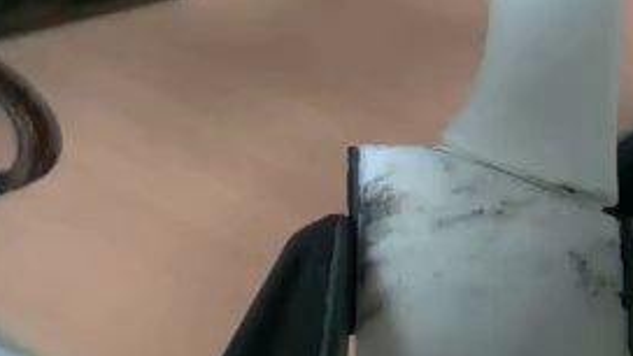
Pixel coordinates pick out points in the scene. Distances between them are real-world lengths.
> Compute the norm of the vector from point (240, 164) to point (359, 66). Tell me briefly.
11.1 cm or so.
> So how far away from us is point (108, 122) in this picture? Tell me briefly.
I'd say 58.6 cm.
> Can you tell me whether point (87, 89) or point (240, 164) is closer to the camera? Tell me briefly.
That would be point (240, 164).
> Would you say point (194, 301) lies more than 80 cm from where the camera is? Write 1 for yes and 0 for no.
0
